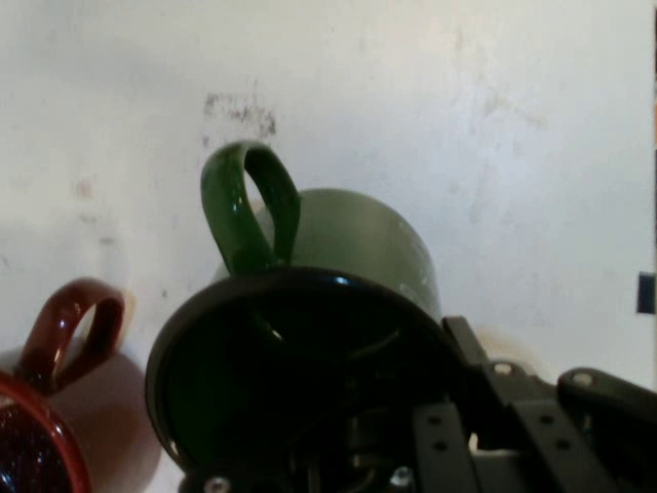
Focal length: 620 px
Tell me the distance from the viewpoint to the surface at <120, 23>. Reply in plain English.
By my estimate, the surface at <120, 23> is 285 mm from the camera.

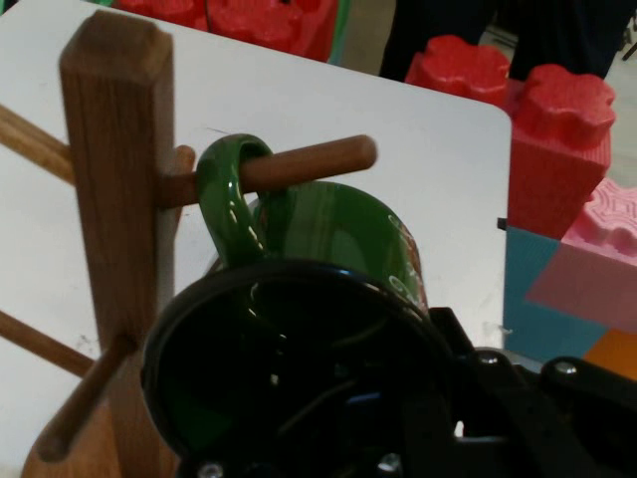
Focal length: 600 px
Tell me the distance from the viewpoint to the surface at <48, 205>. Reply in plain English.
By my estimate, the surface at <48, 205> is 523 mm from the camera.

